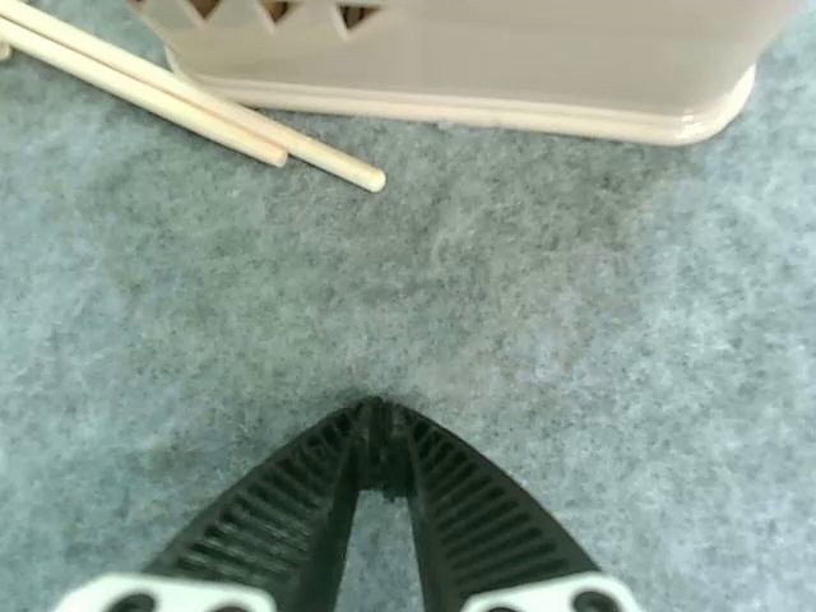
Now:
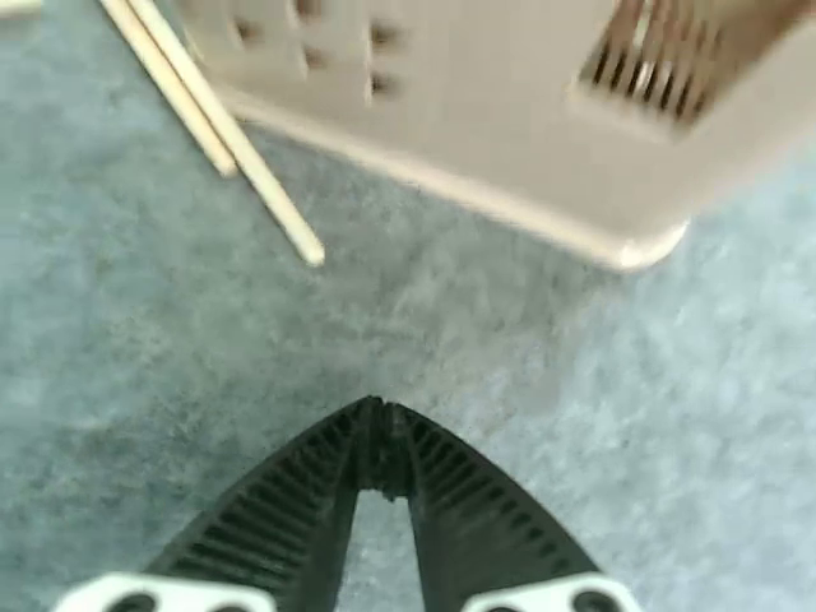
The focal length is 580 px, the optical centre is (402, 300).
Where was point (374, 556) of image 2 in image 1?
hidden
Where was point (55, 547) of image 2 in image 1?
hidden
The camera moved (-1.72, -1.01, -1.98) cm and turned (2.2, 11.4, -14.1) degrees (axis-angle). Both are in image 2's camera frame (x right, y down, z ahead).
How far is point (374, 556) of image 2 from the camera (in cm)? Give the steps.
In image 1: hidden, so can't triangulate
Depth ~ 15.0 cm
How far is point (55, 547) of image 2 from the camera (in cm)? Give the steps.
In image 1: hidden, so can't triangulate
Depth ~ 14.2 cm
